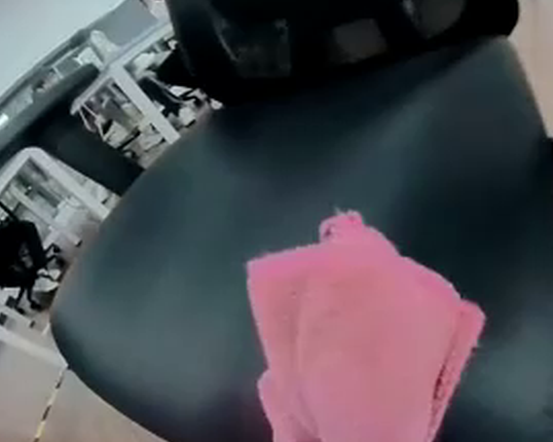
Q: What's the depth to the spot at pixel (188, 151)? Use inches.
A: 16.2 inches
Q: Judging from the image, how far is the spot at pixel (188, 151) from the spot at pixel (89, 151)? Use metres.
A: 0.147 metres
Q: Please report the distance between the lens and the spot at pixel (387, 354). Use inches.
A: 3.1 inches
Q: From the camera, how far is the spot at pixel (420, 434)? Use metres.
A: 0.067 metres
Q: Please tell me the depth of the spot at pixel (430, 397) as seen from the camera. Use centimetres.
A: 7.0 centimetres
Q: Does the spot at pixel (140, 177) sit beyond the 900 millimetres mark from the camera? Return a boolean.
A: false
